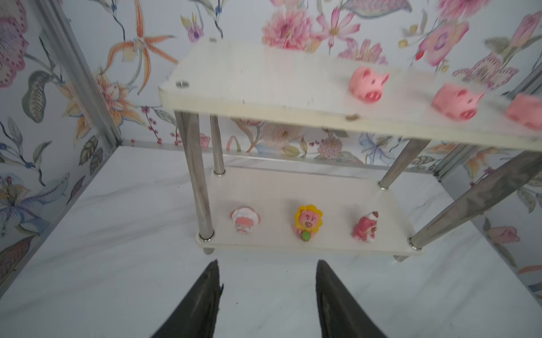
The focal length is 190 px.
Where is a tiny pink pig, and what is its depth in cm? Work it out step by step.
Position in the image: (367, 81)
Endpoints: (351, 78), (382, 90)
Apparent span = √((382 − 351)² + (90 − 78)²) = 33 px
Actual span ≈ 3.8 cm
Distance from the camera = focal length × actual span ÷ apparent span = 190 × 3.8 ÷ 33 = 21.9 cm
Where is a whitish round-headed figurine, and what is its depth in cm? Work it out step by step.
Position in the image: (245, 217)
Endpoints: (235, 209), (252, 227)
Apparent span = √((252 − 235)² + (227 − 209)²) = 25 px
Actual span ≈ 4.5 cm
Distance from the camera = focal length × actual span ÷ apparent span = 190 × 4.5 ÷ 25 = 34.2 cm
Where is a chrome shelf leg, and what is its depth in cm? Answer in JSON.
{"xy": [416, 144], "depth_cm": 43.3}
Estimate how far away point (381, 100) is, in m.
0.225
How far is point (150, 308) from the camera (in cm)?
33.8
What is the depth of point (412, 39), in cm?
47.5
